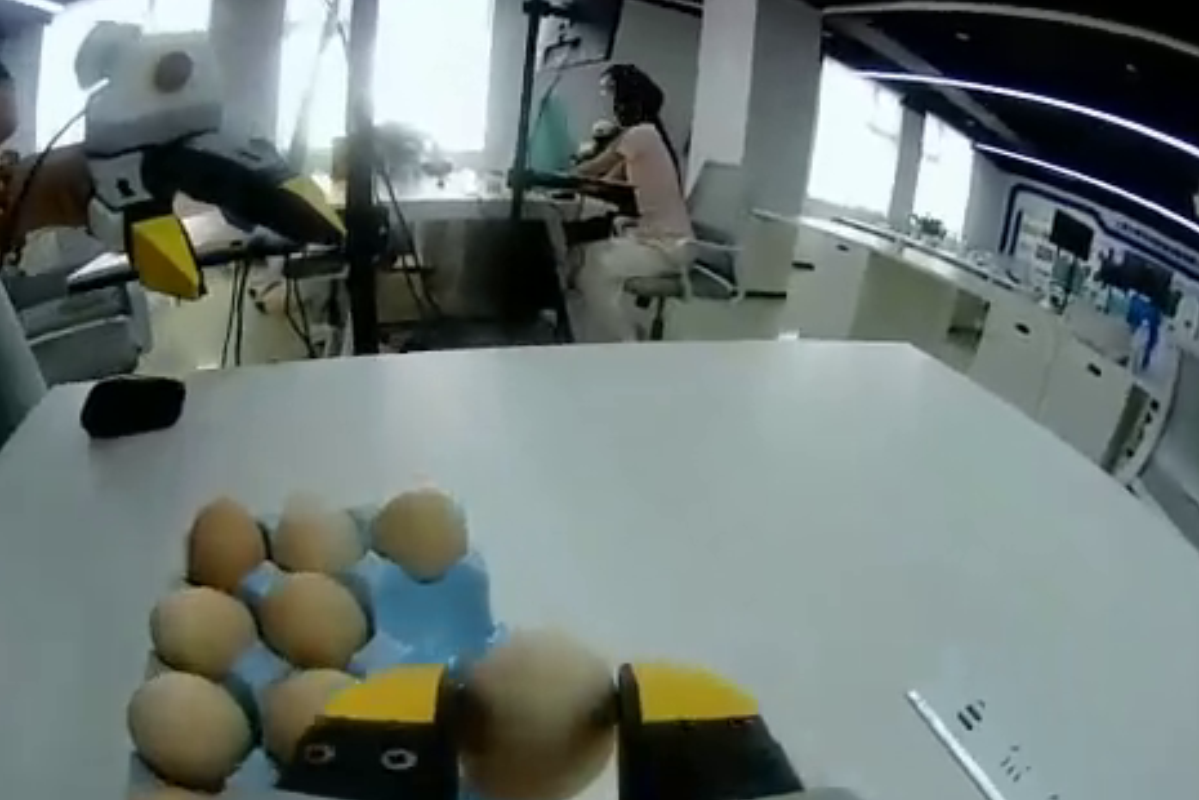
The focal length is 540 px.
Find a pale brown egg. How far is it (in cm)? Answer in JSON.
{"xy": [419, 530], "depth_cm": 22.2}
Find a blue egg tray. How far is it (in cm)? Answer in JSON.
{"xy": [442, 620], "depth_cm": 20.9}
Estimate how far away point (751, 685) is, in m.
0.211
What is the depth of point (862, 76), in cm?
409.9
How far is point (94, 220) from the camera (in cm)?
18.5
